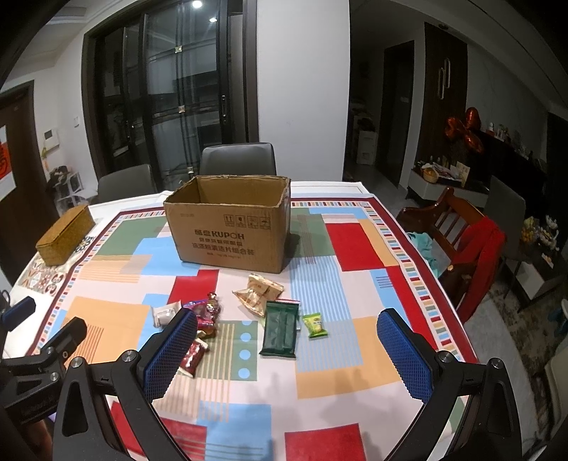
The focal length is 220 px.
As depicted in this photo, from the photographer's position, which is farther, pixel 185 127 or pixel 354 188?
pixel 185 127

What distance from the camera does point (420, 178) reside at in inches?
78.89

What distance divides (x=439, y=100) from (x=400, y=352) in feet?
9.11

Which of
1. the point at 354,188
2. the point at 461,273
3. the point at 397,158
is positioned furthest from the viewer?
the point at 397,158

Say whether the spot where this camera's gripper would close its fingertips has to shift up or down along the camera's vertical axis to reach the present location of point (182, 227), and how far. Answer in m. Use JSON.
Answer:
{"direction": "up", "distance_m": 0.070}

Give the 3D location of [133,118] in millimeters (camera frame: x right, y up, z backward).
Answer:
(-1281, 1052, -1262)

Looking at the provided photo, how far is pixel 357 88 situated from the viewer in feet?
9.73

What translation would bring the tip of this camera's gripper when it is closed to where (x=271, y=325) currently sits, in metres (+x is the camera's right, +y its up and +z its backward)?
(-0.025, -0.089, -0.194)

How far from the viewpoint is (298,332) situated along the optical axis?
333mm

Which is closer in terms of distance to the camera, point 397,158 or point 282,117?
point 282,117

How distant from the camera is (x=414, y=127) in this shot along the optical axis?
2002 mm

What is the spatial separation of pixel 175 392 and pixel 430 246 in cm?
88.7

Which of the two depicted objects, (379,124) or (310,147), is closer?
(310,147)

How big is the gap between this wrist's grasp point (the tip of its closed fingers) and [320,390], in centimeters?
21.5

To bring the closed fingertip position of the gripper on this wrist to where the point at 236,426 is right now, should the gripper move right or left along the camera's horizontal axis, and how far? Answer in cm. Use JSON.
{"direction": "left", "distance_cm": 6.8}

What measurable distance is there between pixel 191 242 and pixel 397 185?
2927 mm

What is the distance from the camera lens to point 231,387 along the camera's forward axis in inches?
10.12

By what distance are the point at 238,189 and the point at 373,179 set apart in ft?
9.33

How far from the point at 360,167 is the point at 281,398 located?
3.58 metres

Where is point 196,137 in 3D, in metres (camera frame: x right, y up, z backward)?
(-0.690, 0.813, -1.422)

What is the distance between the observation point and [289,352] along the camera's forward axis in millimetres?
298

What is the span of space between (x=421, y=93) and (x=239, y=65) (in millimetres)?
1984

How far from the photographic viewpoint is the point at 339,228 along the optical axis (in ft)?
1.86

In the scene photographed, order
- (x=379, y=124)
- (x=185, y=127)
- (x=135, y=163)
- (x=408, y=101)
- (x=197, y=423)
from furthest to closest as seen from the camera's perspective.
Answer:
1. (x=379, y=124)
2. (x=408, y=101)
3. (x=135, y=163)
4. (x=185, y=127)
5. (x=197, y=423)

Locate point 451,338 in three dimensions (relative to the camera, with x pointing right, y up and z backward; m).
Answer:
(0.303, -0.174, -0.291)

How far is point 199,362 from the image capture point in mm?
284

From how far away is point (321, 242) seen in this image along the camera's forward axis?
52.3 centimetres
